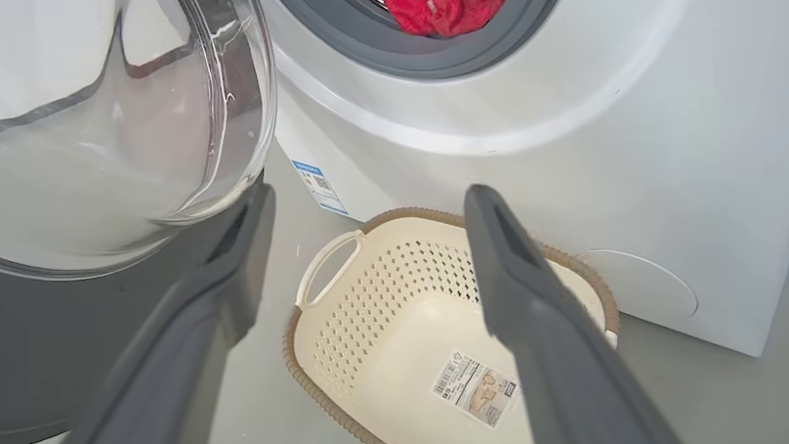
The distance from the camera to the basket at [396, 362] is 23.6 in.
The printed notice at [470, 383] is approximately 2.1 in in width.
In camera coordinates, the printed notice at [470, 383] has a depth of 21.4 in.
